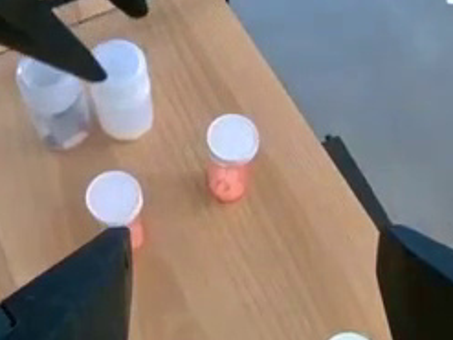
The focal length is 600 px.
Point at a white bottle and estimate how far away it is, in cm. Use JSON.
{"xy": [120, 94], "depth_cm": 33.2}
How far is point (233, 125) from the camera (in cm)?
29.9
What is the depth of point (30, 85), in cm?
31.5
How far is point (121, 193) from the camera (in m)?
0.283
